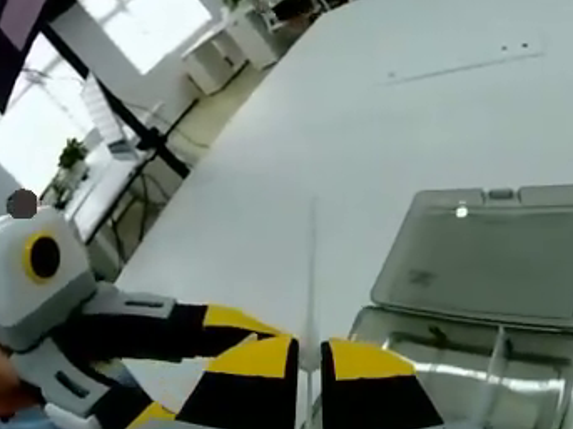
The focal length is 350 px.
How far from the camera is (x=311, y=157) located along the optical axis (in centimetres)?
52.1

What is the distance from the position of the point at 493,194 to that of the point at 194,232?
48.7cm

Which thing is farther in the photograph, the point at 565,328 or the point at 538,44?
the point at 538,44

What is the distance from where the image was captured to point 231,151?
2.445 feet

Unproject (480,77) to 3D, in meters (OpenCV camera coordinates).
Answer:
(0.253, -0.176, 0.387)

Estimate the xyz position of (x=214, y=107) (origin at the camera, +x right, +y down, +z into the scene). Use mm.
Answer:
(-911, -1318, 4211)

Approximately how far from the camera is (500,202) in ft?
0.81

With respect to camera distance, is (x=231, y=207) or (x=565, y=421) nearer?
(x=565, y=421)

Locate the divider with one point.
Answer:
(313,257)

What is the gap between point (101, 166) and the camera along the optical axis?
221.9cm

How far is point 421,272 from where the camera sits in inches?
10.08

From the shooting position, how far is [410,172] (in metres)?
0.37

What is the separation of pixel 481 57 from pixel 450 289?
0.36 metres

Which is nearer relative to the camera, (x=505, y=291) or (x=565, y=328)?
(x=565, y=328)

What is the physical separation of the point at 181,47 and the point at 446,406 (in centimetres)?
540.8

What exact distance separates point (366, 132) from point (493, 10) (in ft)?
1.12

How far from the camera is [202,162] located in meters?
0.81

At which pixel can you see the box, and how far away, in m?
(533, 416), 0.155 m

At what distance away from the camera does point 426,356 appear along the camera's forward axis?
0.23m
